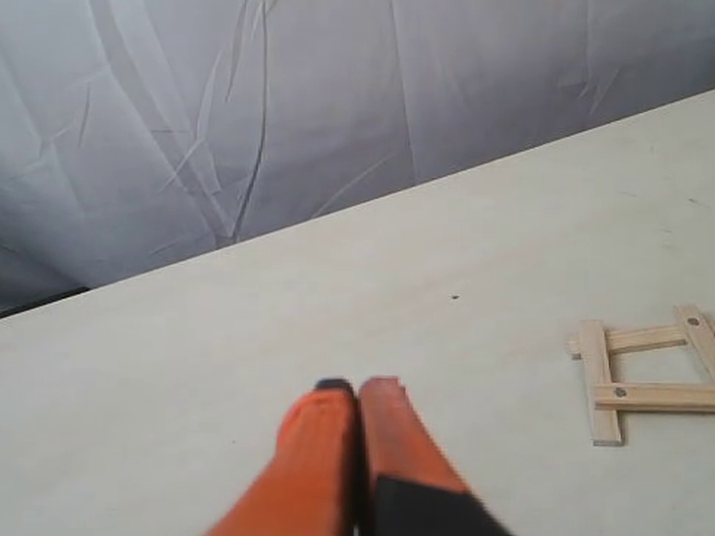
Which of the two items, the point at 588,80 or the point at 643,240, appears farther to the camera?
the point at 588,80

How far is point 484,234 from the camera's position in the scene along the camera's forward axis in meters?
0.700

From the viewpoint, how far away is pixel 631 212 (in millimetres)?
698

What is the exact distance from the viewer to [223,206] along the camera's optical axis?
2.840 ft

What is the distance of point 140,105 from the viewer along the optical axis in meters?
0.767

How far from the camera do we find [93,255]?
0.874 metres

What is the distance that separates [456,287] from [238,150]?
332 millimetres

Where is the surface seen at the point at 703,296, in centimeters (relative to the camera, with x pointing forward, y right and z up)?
(59.1, 27.8, -2.3)

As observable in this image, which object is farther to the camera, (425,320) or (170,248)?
(170,248)

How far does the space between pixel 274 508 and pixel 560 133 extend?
96.1 centimetres

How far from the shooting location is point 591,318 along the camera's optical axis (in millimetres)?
587

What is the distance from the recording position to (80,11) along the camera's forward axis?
2.277 ft

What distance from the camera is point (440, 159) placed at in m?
0.935

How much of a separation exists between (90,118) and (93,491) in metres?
0.411

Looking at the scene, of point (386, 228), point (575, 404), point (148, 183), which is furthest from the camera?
point (148, 183)

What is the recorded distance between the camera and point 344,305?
64.1cm

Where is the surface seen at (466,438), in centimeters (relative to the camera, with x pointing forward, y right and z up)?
(50.7, 7.5, -11.7)

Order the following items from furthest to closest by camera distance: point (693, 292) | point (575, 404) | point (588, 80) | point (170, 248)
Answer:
point (588, 80) > point (170, 248) > point (693, 292) > point (575, 404)

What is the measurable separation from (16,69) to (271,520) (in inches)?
29.57

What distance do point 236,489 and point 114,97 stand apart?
1.480ft

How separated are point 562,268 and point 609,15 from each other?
1.371 ft

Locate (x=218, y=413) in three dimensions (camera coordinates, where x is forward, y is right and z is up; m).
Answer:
(0.557, -0.105, -0.110)

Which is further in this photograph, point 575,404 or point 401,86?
point 401,86
